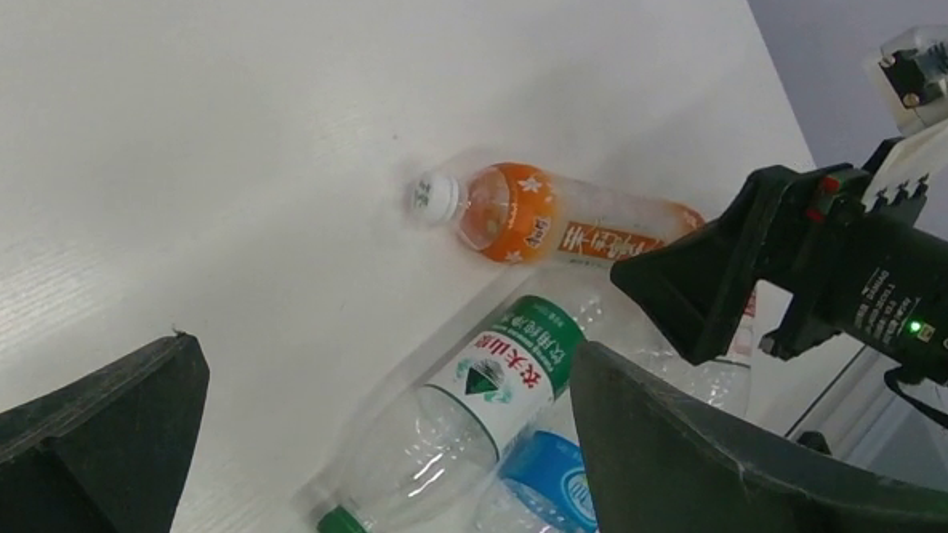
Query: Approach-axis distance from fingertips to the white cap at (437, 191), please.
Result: Roughly 21.3 cm.
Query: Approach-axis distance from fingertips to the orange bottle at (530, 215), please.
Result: Roughly 20.7 cm.
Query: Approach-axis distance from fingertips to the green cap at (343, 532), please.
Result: Roughly 4.4 cm.
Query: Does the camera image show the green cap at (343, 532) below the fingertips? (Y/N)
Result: Y.
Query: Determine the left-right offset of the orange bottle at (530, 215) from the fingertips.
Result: Right 7.6 cm.
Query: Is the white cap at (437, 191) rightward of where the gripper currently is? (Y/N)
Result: Y.
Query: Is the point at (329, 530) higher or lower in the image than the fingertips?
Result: Lower.
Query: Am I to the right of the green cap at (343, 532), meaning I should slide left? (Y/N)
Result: Y.
